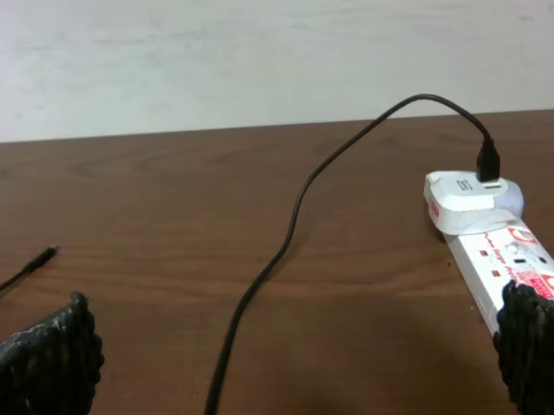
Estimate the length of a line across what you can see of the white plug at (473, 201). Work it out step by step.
Physical size ≈ 5.1 cm
Opposite edges: (473, 173), (473, 233)
Size in the image = 233 - 173 = 60 px
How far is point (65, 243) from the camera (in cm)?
40.5
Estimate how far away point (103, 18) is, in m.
0.54
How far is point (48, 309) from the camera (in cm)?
33.0
